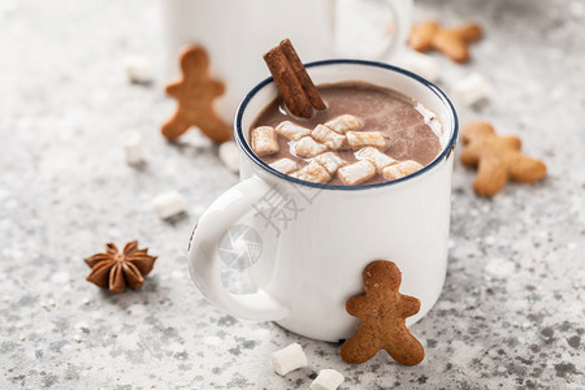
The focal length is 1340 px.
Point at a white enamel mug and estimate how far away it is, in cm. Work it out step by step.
Location: (326, 224)
Edge pixels: (209, 299), (456, 135)
Size in pixels = sqrt((456 - 209)^2 + (299 - 135)^2) = 296 px
True size ≈ 11.0 cm
Distance from the camera = focal length * true size / size in pixels = 1340 * 11.0 / 296 = 49.8 cm
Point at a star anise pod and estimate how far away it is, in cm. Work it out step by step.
Location: (120, 267)
Edge pixels: (90, 273), (155, 259)
Size in pixels = sqrt((155 - 90)^2 + (273 - 259)^2) = 66 px
True size ≈ 2.7 cm
Distance from the camera = focal length * true size / size in pixels = 1340 * 2.7 / 66 = 54.8 cm
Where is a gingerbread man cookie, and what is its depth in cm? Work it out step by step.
Location: (382, 319)
Edge pixels: (380, 260), (394, 359)
Size in pixels = sqrt((394 - 380)^2 + (359 - 260)^2) = 100 px
True size ≈ 3.8 cm
Distance from the camera = focal length * true size / size in pixels = 1340 * 3.8 / 100 = 50.9 cm
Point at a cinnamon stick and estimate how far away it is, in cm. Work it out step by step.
Location: (293, 81)
Edge pixels: (274, 47), (311, 116)
Size in pixels = sqrt((311 - 274)^2 + (116 - 47)^2) = 78 px
True size ≈ 3.1 cm
Distance from the camera = focal length * true size / size in pixels = 1340 * 3.1 / 78 = 53.3 cm
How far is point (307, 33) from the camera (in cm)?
61.1
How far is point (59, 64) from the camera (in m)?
0.685
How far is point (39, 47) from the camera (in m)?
0.697
